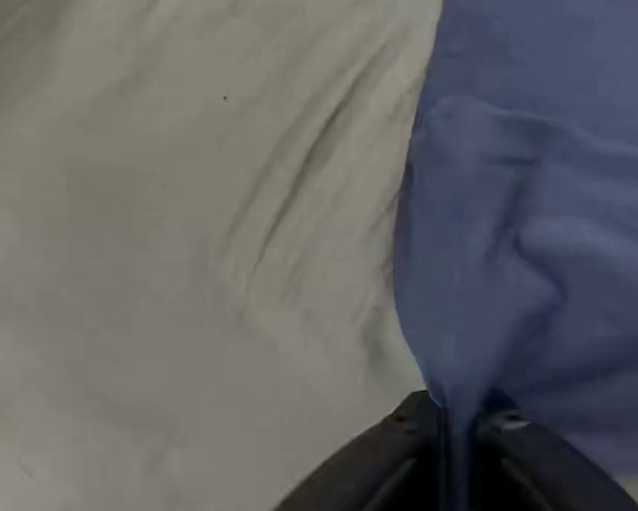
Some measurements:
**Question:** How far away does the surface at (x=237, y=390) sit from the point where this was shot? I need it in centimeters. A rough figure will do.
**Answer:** Somewhere near 13 centimeters.

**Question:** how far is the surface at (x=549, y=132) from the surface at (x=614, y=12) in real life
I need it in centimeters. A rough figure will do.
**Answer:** Roughly 9 centimeters.

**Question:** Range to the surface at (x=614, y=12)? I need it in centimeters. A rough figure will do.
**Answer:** Roughly 15 centimeters from the viewpoint.

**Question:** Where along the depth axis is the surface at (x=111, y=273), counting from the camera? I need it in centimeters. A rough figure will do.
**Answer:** The surface at (x=111, y=273) sits about 15 centimeters away.

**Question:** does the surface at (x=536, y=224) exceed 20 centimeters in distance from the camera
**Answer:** nope

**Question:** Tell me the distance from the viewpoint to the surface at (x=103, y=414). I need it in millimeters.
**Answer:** That's 131 millimeters.

